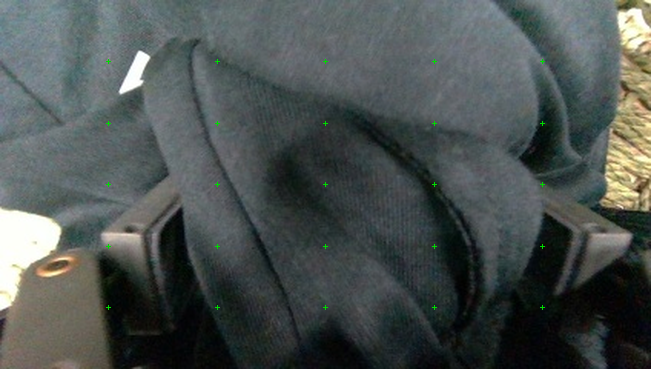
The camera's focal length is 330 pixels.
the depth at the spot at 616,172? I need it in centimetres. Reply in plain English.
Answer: 11.8cm, roughly.
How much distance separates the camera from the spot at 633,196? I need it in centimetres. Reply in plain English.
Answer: About 12.0cm from the camera.
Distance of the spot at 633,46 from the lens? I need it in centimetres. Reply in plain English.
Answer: Roughly 10.5cm from the viewpoint.
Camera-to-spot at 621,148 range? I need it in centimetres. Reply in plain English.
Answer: Maybe 11.6cm.
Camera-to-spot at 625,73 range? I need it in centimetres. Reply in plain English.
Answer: It's 10.8cm away.
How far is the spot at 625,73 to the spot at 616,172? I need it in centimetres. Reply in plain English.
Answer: 3.4cm or so.
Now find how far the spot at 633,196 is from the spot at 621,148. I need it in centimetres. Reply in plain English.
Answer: Best guess: 1.9cm.
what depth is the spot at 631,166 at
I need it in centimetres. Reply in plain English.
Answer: 11.7cm.
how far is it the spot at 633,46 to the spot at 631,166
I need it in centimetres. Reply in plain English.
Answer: They're about 4.1cm apart.
